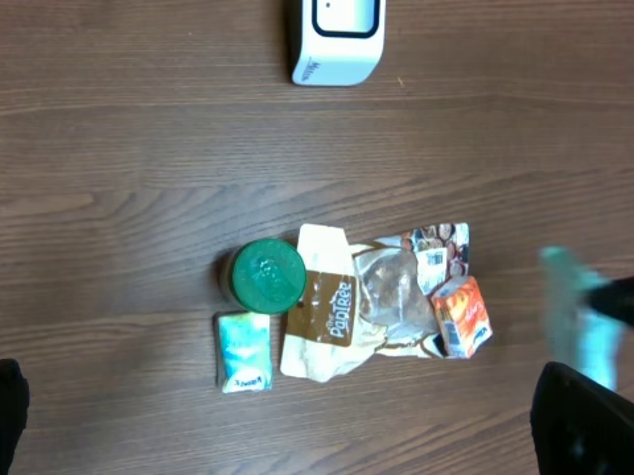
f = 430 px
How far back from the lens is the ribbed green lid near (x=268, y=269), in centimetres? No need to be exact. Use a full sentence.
The ribbed green lid near (x=268, y=269) is at a depth of 37 centimetres.
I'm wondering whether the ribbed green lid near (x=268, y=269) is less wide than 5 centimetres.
No
